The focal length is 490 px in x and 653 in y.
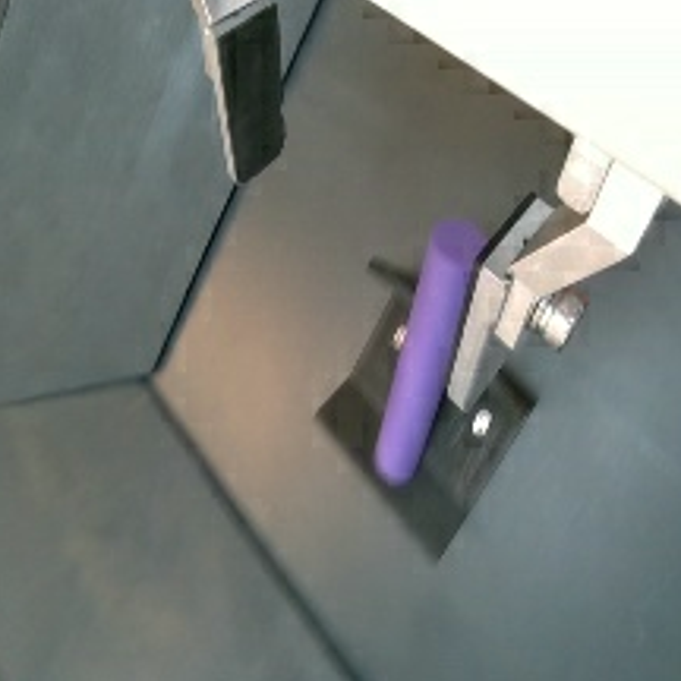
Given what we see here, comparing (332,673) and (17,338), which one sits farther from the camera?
(17,338)

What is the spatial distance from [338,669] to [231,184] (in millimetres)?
327

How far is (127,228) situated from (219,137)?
0.105 m

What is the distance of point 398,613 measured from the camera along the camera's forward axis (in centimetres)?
38.8

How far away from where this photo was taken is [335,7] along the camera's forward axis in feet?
1.353

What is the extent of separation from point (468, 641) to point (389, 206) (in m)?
0.256

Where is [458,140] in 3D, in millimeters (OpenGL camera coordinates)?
(88, 112, -370)

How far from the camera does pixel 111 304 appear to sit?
1.514 feet

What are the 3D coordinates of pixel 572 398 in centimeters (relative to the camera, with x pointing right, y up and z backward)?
(15.8, -3.0, -33.7)

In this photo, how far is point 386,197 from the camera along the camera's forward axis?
0.394 m

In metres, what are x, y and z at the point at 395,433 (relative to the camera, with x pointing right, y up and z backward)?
(0.037, -0.047, -0.333)

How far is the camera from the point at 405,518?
34.8 cm

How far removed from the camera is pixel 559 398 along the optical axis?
341mm

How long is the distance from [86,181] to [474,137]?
1.068 ft

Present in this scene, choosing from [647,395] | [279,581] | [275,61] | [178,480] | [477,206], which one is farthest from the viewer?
[178,480]

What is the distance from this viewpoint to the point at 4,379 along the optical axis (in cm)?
46.5

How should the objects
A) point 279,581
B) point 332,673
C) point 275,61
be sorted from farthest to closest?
1. point 279,581
2. point 332,673
3. point 275,61

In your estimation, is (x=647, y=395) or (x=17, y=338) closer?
(x=647, y=395)

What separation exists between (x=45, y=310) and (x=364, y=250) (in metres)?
0.301

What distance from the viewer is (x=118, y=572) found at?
415 millimetres

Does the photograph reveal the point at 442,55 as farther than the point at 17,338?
No

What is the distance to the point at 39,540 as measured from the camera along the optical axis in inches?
16.51

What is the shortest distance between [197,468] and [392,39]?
1.093 feet
